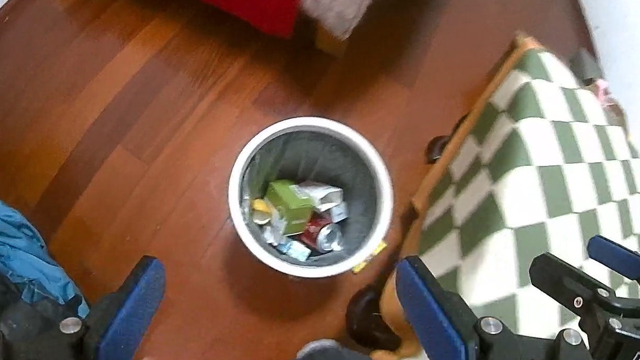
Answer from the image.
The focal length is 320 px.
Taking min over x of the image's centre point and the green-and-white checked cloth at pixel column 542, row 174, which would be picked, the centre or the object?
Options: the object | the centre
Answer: the centre
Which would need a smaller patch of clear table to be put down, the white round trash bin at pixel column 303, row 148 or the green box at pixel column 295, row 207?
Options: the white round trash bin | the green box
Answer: the green box
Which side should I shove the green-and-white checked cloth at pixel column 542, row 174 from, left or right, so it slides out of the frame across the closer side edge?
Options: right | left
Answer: left
